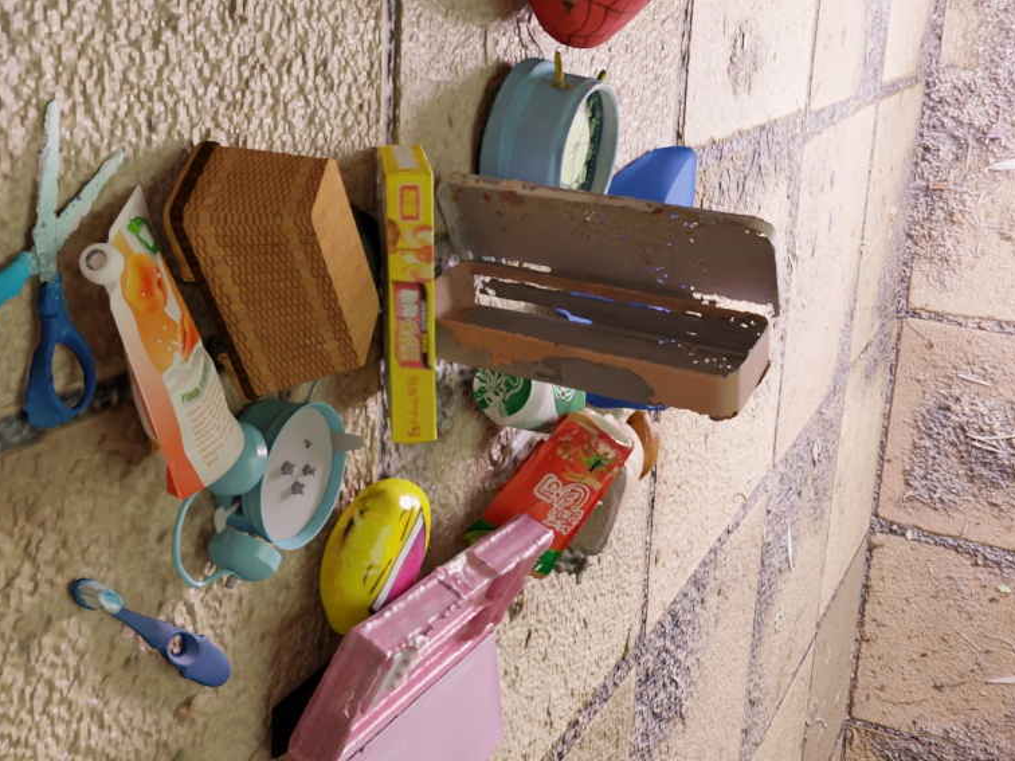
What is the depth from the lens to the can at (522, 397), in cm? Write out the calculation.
Opposite edges: (471, 381), (585, 405)
True size across the view ≈ 8.2 cm
Size in the image = √((585 − 471)² + (405 − 381)²) = 116 px
Focal length ≈ 1230 px
Distance = focal length × true size / size in the image = 1230 × 8.2 / 116 = 86.9 cm
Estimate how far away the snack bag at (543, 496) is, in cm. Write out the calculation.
Opposite edges: (632, 436), (531, 573)
True size across the view ≈ 12.1 cm
Size in the image = √((632 − 531)² + (573 − 436)²) = 170 px
Distance = focal length × true size / size in the image = 1230 × 12.1 / 170 = 87.5 cm
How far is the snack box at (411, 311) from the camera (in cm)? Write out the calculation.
Opposite edges: (405, 145), (416, 443)
True size across the view ≈ 16.5 cm
Size in the image = √((416 − 405)² + (443 − 145)²) = 298 px
Distance = focal length × true size / size in the image = 1230 × 16.5 / 298 = 68.1 cm
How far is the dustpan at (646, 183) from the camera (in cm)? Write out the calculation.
Opposite edges: (656, 147), (628, 408)
True size across the view ≈ 21.4 cm
Size in the image = √((656 − 628)² + (408 − 147)²) = 262 px
Distance = focal length × true size / size in the image = 1230 × 21.4 / 262 = 100.5 cm
